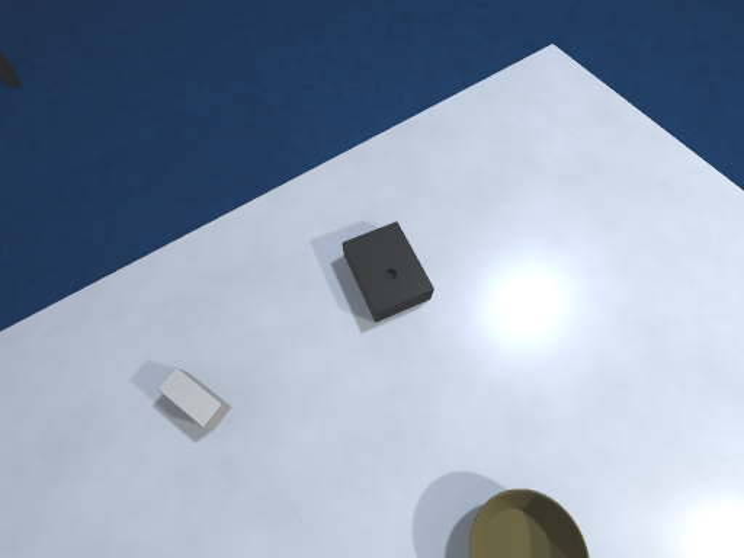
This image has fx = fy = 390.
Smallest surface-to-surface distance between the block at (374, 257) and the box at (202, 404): 14.9 centimetres
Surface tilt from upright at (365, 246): 90°
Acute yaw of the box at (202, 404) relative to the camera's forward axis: 54°
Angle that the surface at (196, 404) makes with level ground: 0°
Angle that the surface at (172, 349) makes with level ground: 0°
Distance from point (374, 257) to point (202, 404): 19.5 centimetres
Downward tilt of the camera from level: 66°
